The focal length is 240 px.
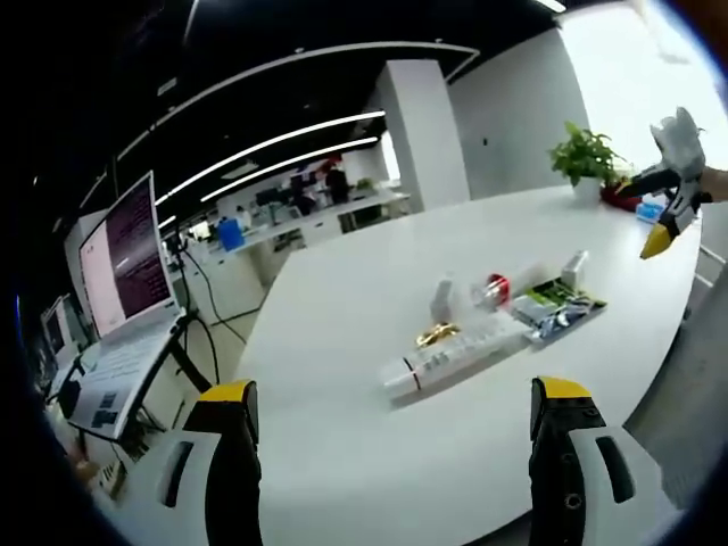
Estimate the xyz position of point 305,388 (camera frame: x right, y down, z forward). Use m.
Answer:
(-0.108, 0.142, 0.284)

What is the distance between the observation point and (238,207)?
4.596 m

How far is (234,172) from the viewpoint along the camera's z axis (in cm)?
430.8

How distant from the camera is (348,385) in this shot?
0.908ft

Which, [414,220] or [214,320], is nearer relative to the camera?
[414,220]

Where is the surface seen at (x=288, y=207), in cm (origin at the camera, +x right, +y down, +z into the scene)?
(-176.6, -131.2, 393.0)

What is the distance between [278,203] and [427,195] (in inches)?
135.36

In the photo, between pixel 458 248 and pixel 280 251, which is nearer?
pixel 458 248

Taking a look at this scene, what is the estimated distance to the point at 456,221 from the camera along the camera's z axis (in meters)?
0.879

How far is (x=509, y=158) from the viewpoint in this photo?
2426 millimetres

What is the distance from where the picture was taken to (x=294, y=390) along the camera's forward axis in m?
0.282

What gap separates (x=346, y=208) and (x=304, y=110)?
234.6 cm

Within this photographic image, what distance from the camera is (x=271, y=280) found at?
2.912 m

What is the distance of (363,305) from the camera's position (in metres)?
0.458

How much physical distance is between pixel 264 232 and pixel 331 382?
2947 millimetres

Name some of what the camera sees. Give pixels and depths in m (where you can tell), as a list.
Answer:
- long white tube [443,362]: 0.243 m
- laptop [124,284]
- potted plant [587,155]
- sachet pack [555,307]: 0.289 m

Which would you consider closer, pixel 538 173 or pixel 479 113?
pixel 538 173

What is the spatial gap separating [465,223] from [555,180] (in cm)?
207.8
